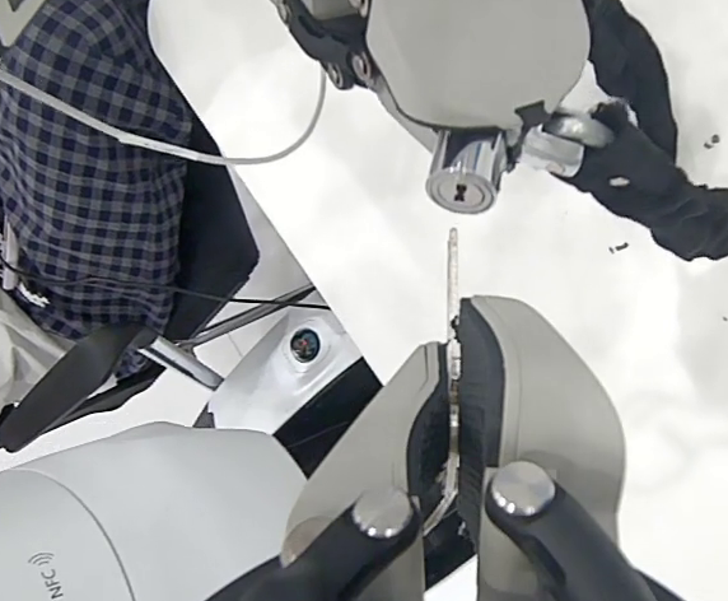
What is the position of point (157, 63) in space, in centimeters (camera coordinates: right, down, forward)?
(-20.6, -23.6, 65.4)

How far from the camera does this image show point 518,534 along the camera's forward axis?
0.077 meters

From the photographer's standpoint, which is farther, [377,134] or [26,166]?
[26,166]

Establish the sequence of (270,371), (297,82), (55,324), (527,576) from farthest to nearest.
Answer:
(270,371), (55,324), (297,82), (527,576)

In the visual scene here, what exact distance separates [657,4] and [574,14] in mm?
260

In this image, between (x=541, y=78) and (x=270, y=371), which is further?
(x=270, y=371)

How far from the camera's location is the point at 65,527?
1.233 feet

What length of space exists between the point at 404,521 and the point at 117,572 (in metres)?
0.350

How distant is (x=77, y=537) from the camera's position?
14.72 inches

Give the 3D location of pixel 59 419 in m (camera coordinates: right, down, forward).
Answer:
(-0.358, 0.141, 0.765)

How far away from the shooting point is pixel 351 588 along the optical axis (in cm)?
7.7

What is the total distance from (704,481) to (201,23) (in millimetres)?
569

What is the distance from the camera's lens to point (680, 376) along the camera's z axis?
14.15 inches

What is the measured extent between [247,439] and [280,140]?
25.4 cm

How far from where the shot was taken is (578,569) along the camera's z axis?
7.1cm

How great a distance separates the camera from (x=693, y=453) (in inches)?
14.03

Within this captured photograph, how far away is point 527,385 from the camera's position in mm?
98
